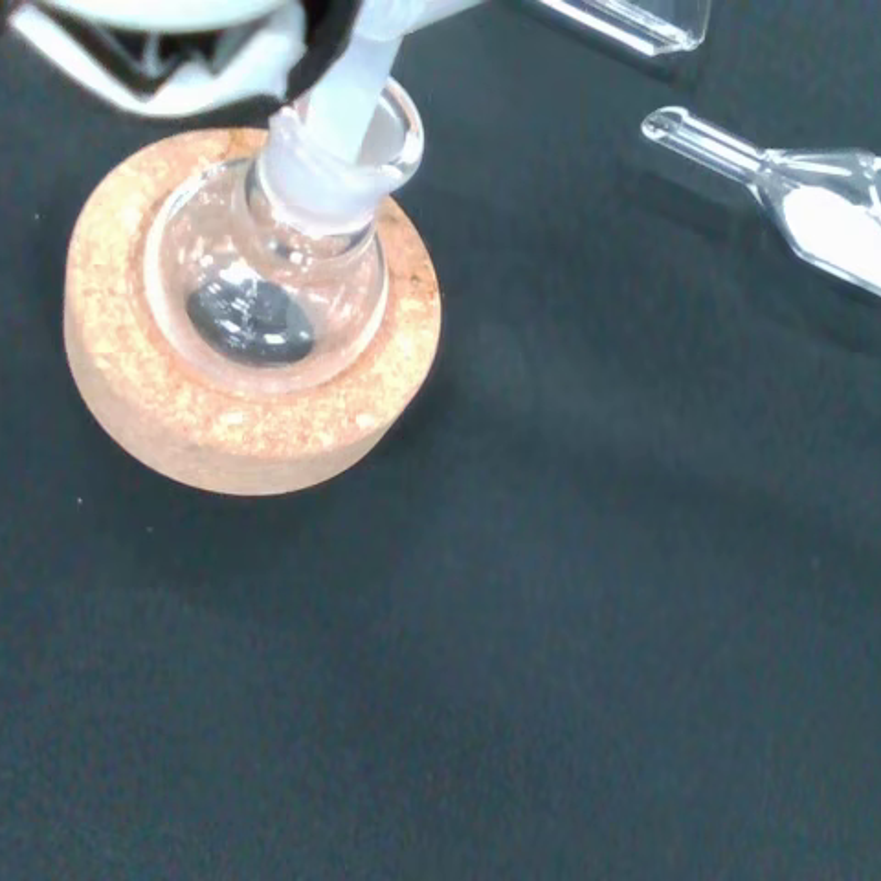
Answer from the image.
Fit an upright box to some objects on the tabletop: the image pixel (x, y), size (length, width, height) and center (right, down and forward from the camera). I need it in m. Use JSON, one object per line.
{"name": "clear glass container", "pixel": [267, 272], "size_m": [0.048, 0.034, 0.095], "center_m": [-0.035, -0.034, 0.227]}

